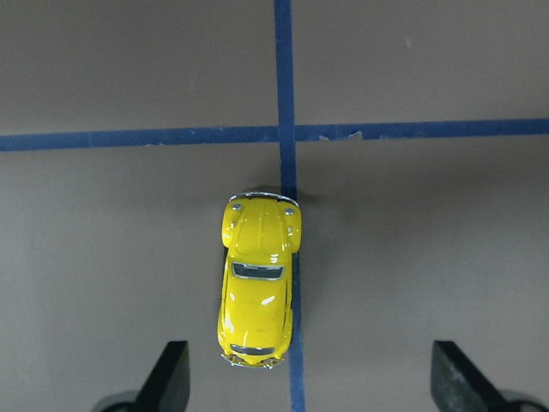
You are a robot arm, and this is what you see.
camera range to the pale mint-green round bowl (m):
not in frame
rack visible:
no
yellow beetle car (x, y):
(258,287)
